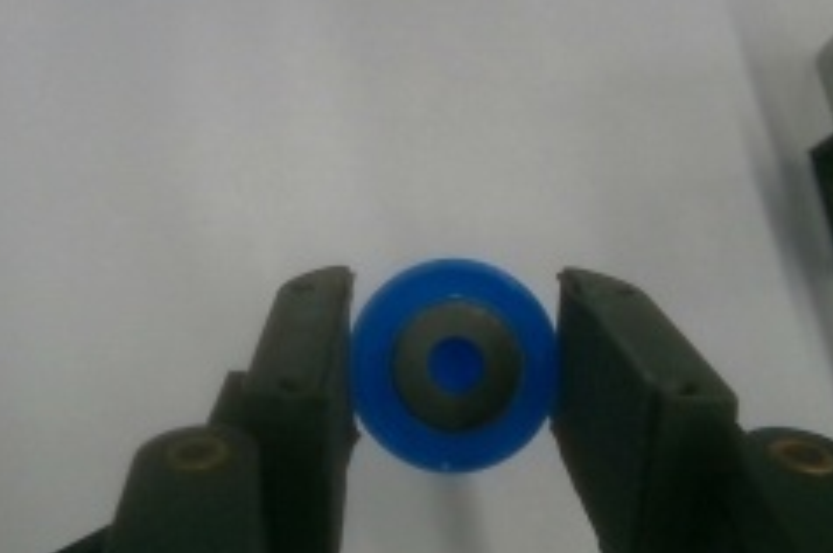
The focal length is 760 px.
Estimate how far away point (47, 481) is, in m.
0.136
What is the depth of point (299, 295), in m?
0.091
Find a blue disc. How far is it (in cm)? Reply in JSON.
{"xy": [460, 285], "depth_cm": 8.7}
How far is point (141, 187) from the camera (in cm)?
14.9
